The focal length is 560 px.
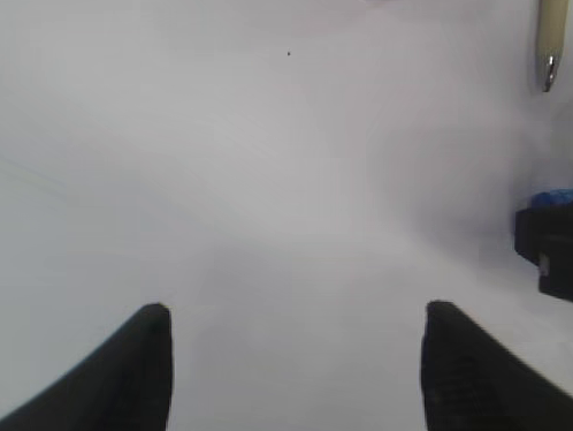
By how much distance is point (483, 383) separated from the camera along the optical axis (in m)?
0.09

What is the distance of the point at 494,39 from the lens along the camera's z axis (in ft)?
0.89

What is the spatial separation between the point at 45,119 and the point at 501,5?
0.706 ft

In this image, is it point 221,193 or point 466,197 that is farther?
point 466,197

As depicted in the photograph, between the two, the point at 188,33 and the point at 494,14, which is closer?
the point at 188,33

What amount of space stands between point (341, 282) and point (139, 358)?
18.1cm

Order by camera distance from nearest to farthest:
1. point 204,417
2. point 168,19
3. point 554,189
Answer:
1. point 168,19
2. point 204,417
3. point 554,189

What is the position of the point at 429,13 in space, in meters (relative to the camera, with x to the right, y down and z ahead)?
(0.067, -0.095, 0.264)

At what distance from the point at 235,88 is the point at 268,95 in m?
0.01

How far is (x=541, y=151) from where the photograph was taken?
28.3cm

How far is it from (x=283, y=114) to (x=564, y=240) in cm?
12.8

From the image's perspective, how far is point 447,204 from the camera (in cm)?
27.6

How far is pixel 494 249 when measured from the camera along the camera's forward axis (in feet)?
0.93

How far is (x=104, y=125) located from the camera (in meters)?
0.24

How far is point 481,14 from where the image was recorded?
0.882 ft

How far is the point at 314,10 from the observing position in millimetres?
254

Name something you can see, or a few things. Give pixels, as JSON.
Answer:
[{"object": "sharpener", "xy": [558, 199]}]

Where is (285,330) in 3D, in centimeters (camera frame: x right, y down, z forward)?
(0.0, 5.4, 26.8)
